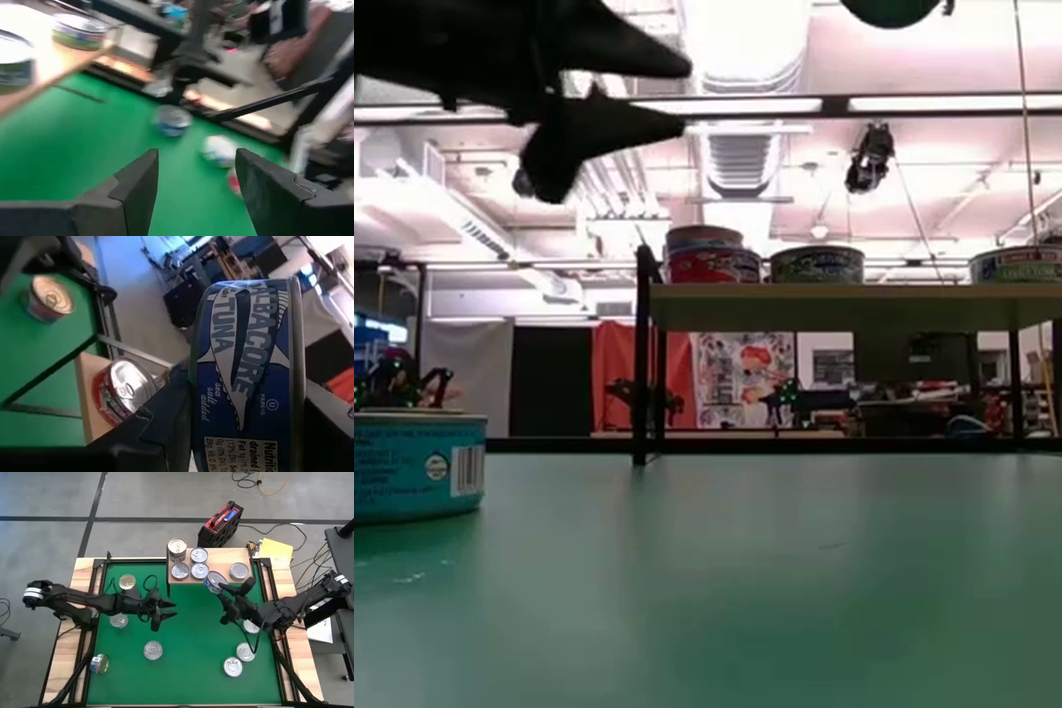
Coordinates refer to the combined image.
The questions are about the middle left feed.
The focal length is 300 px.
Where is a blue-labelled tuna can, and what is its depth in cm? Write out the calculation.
Position in the image: (243, 382)
Opposite edges: (193, 388), (304, 388)
Apparent size = 304 - 193 = 111 px
Actual size ~ 3.2 cm
Depth = focal length * actual size / apparent size = 300 * 3.2 / 111 = 8.6 cm
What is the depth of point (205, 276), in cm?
393.8
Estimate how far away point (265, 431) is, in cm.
8.2
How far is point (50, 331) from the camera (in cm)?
54.7
